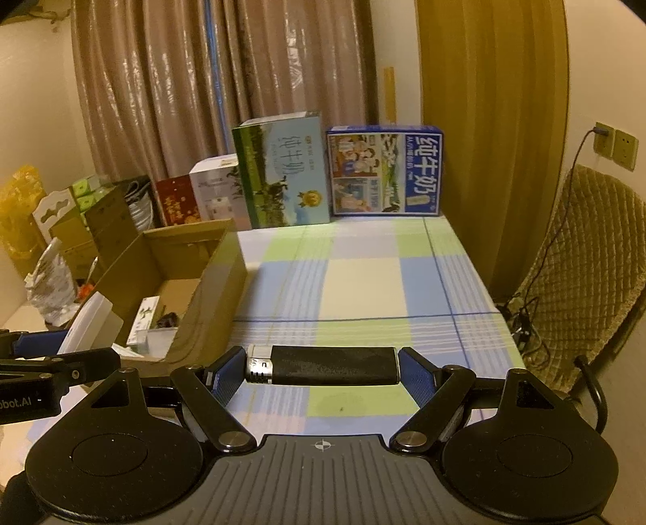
- the spot at <351, 431> camera distance: 32.8 cm
- the spot at <332, 60> camera distance: 123.7 cm
- the spot at <387, 337> camera distance: 44.3 cm
- the spot at <408, 257> camera distance: 60.3 cm
